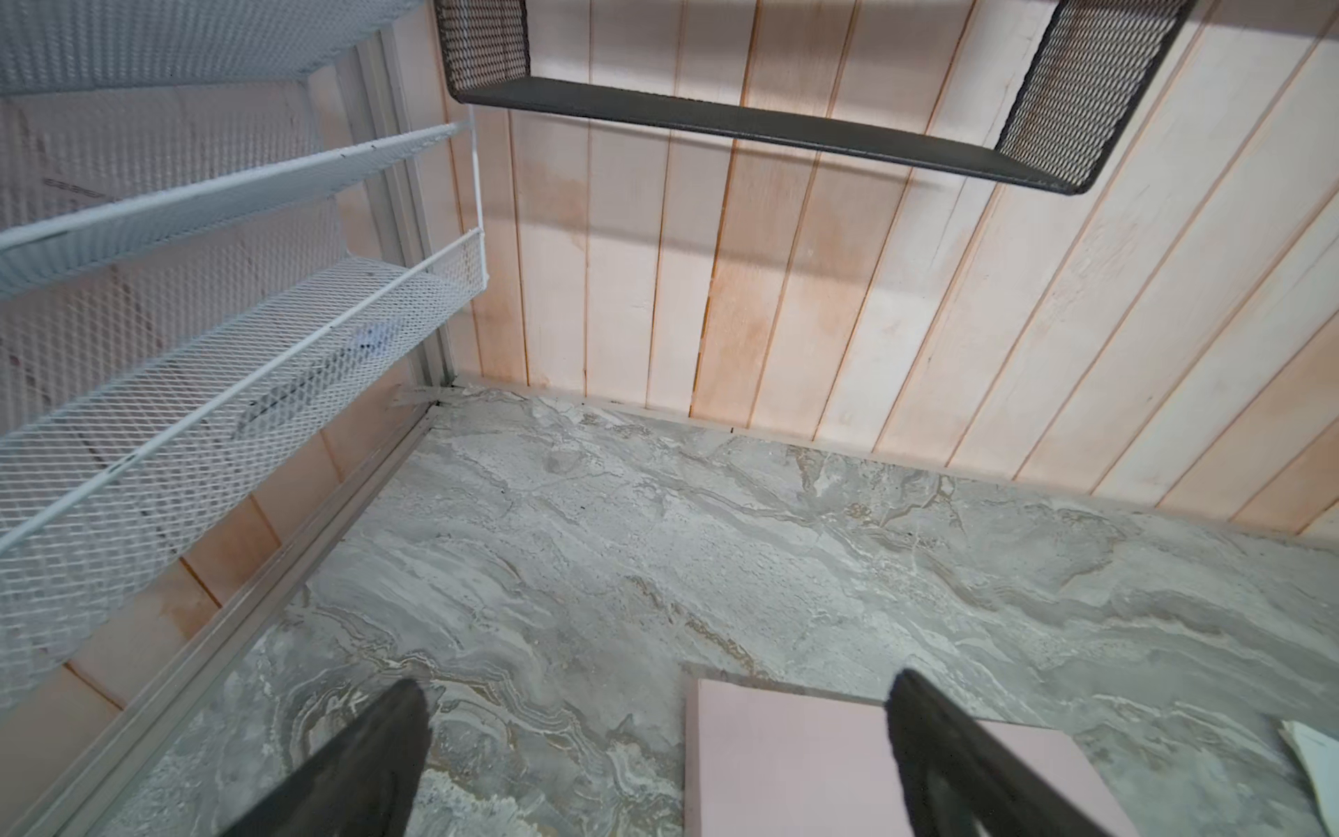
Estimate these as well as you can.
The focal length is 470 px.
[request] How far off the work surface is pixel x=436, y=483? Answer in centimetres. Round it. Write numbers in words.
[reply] Zero centimetres.
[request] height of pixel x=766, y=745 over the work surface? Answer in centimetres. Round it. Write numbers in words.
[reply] Zero centimetres.
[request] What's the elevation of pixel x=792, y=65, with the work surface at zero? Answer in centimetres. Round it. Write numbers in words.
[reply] Twenty-eight centimetres.
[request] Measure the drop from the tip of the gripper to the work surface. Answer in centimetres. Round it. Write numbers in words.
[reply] Twenty centimetres.
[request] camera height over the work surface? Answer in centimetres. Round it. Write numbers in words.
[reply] Thirty centimetres.
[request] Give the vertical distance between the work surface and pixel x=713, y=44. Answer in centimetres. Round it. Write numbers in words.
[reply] Twenty-nine centimetres.
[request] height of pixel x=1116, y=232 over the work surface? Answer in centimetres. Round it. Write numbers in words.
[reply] Twenty-one centimetres.
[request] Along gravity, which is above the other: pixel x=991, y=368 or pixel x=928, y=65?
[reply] Pixel x=928, y=65.
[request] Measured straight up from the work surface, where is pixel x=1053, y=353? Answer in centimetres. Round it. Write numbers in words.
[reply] Eleven centimetres.
